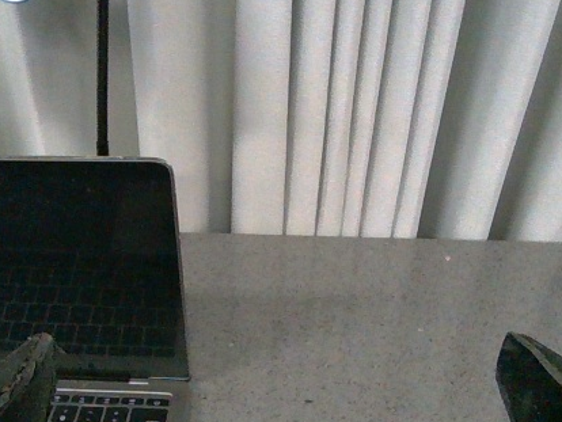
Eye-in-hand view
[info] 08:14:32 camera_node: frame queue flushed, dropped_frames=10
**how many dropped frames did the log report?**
the log reported 10 dropped frames.

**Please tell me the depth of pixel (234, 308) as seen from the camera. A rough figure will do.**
50 cm

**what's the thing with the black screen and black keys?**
it's an open laptop.

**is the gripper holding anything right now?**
no, there's nothing between its fingers.

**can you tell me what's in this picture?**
an open laptop with a dark screen sits on the left of a speckled grey surface, with a pale curtain hanging behind it and dark gripper fingers at the bottom edges.

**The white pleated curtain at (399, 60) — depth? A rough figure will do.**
52 cm

